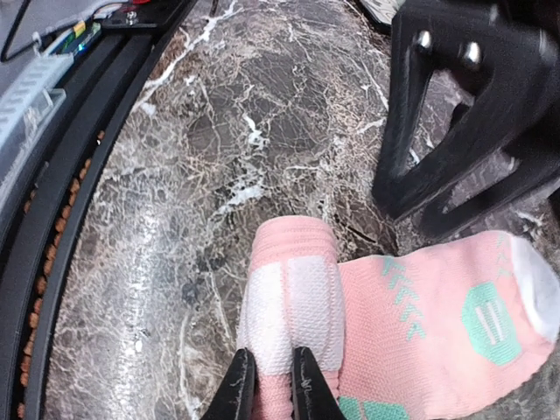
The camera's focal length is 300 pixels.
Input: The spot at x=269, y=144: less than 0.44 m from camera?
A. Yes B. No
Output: A.
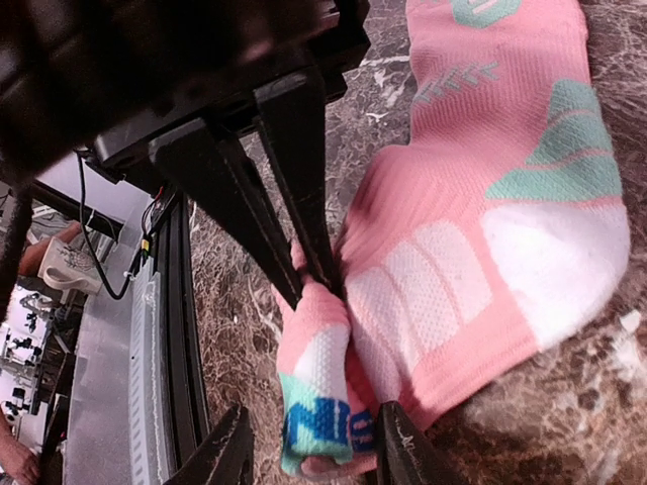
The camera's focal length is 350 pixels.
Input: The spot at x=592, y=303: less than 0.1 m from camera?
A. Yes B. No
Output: A.
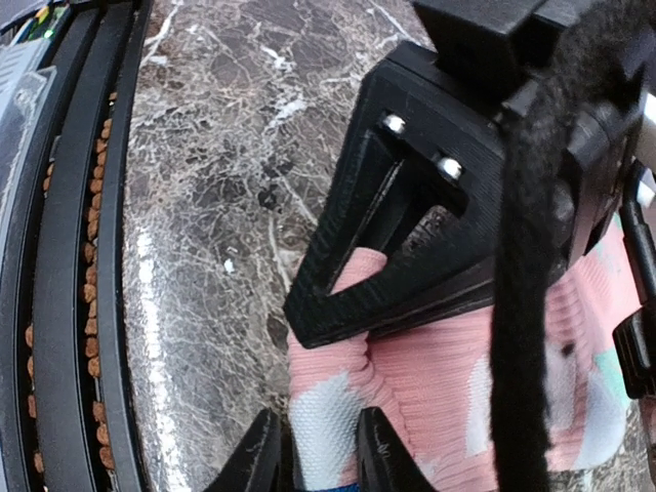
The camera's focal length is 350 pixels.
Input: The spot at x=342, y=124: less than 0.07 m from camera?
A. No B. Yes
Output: A.
